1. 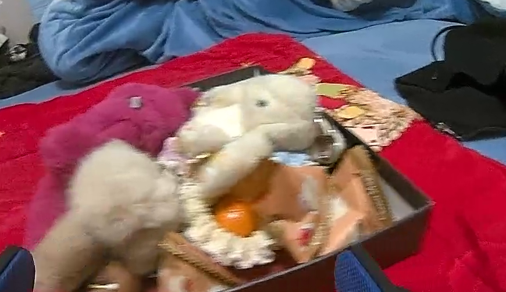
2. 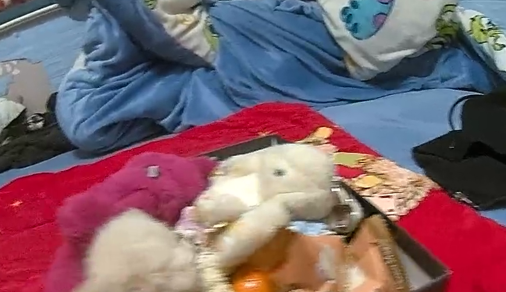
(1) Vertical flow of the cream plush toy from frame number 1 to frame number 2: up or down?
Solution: Down.
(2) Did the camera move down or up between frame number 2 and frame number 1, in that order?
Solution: Down.
